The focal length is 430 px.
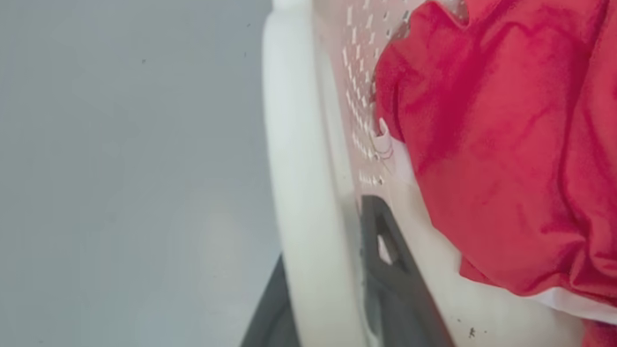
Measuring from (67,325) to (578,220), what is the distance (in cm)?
27.3

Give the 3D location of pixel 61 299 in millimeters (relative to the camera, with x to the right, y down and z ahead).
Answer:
(-139, 70, 258)

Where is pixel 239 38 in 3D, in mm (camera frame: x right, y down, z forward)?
(-39, -76, 240)

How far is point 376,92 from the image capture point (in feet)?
0.661

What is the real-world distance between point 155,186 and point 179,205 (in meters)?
0.017

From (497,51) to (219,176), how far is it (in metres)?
0.159

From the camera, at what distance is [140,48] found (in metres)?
0.248

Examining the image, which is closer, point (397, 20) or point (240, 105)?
point (397, 20)

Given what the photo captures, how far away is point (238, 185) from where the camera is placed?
0.242m

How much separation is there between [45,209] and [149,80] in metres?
0.095

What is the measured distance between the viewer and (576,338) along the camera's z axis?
7.59 inches

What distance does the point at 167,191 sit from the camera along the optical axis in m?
0.248

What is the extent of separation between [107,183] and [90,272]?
0.051 meters

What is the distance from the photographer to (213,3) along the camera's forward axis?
0.788 feet

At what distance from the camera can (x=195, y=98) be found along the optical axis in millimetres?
244

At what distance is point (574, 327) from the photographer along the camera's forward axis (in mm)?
194

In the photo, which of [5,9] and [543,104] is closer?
[543,104]

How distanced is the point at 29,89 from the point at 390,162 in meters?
0.213

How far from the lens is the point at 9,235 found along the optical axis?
26.2 centimetres

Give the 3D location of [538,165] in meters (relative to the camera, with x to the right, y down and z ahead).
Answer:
(0.105, -0.004, 0.187)
